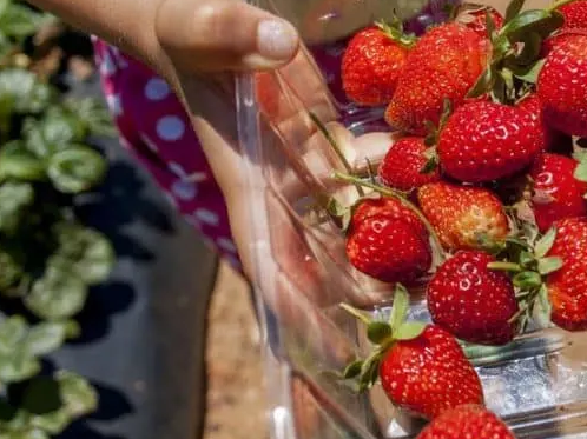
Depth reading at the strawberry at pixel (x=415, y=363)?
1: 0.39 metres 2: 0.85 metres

1

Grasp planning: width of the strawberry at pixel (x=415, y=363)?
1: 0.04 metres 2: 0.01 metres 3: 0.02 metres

3

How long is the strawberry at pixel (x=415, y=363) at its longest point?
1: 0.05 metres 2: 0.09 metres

1

